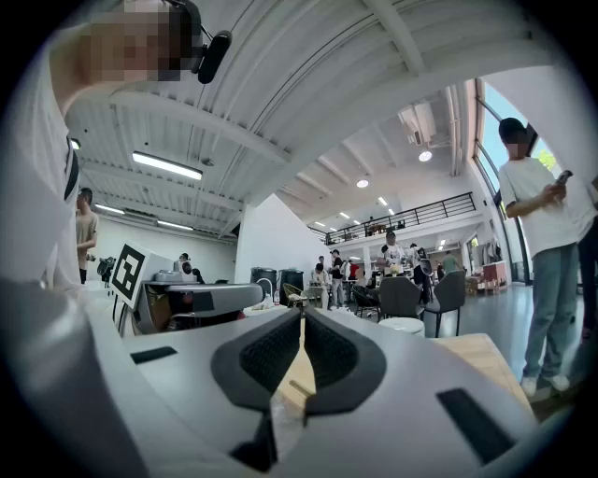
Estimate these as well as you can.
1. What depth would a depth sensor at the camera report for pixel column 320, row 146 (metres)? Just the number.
1.57
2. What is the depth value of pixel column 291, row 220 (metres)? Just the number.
4.32
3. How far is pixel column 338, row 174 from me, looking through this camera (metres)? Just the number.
5.60
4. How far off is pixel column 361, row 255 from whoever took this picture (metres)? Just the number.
6.27
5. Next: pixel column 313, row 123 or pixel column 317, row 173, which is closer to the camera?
pixel column 313, row 123
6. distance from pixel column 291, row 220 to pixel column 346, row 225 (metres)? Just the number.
3.71
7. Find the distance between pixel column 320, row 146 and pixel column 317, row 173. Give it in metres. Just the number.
4.30
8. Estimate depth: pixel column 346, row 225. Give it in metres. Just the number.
6.96
